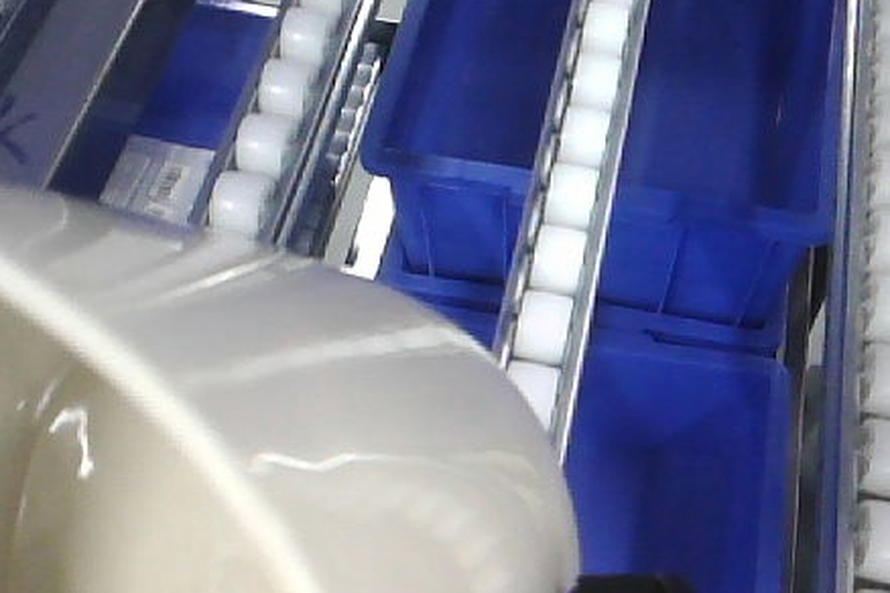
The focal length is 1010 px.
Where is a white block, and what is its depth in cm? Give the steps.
Pixel: (543, 327)
Edge pixels: (516, 322), (568, 332)
Apparent size = √((568 - 516)² + (332 - 322)²) = 53 px
Actual size ≈ 2.2 cm
Distance from the camera = focal length × actual size / apparent size = 1010 × 2.2 / 53 = 41.9 cm
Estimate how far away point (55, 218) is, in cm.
9.0
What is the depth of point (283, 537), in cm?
6.9
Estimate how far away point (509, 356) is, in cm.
42.9
